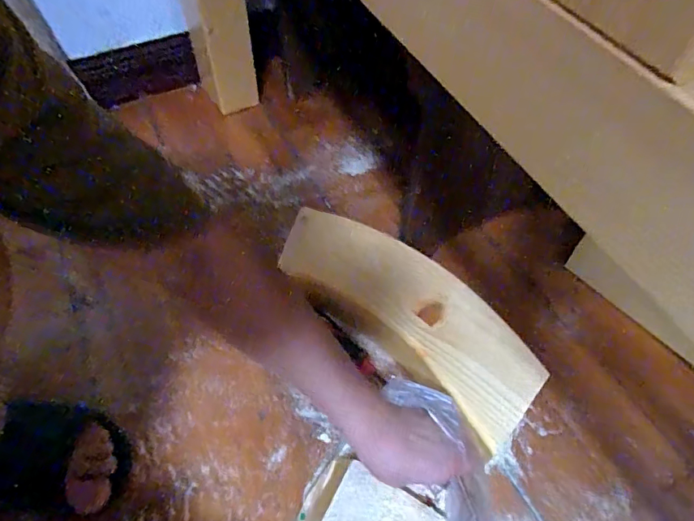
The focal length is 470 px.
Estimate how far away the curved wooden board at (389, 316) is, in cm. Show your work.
Opposite edges: (297, 216), (526, 411)
Real size ≈ 34.2 cm
Size in the image = √((526 − 297)² + (411 − 216)²) = 301 px
Distance = focal length × real size ÷ size in the image = 470 × 34.2 ÷ 301 = 53.4 cm
